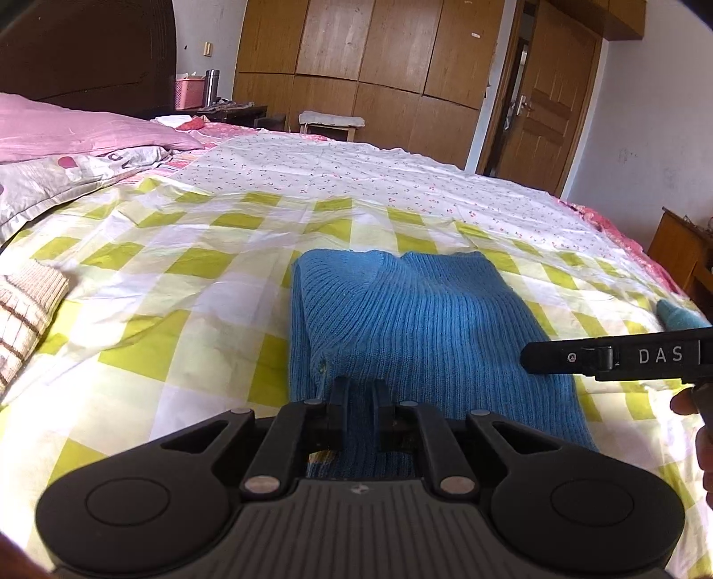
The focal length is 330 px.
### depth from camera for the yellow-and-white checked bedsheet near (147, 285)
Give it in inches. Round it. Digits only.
10

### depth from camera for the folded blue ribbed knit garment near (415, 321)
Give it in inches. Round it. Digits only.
8

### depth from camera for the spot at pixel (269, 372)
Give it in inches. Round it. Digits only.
8

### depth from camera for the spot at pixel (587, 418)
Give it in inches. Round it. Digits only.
8

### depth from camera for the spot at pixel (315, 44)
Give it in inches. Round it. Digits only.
64

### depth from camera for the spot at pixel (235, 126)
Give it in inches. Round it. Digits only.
43

